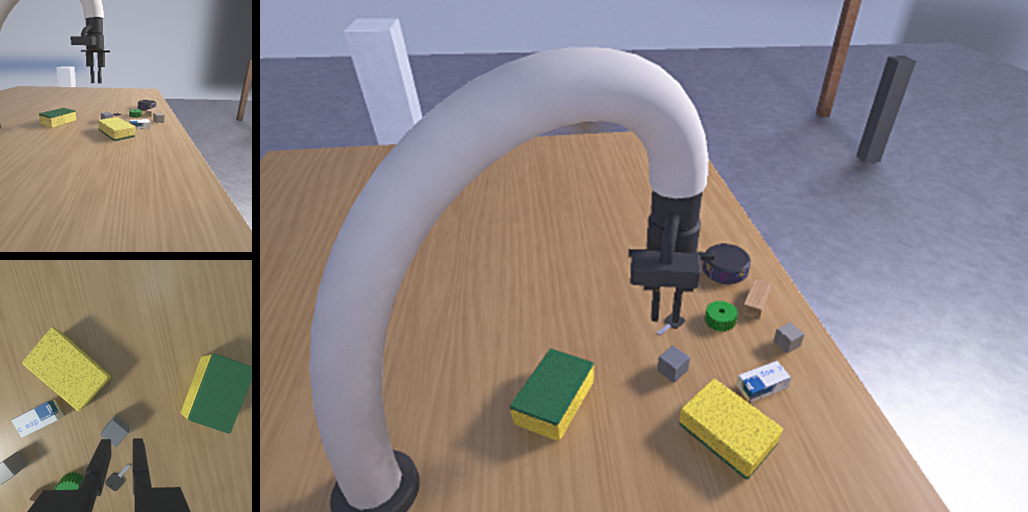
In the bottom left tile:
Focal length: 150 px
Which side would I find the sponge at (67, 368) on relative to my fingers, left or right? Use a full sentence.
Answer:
To grasp the sponge at (67, 368), the jaws have to slide left.
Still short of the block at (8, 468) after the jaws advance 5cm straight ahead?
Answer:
Yes
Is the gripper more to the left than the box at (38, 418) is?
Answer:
No
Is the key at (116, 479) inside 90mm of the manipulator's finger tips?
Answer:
No
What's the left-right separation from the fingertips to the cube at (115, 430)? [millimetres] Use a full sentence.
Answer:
For the fingers to line up with the cube at (115, 430), the hand should shift 19mm left.
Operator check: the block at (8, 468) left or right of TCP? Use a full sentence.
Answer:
With respect to the fingers, the block at (8, 468) is located on the left.
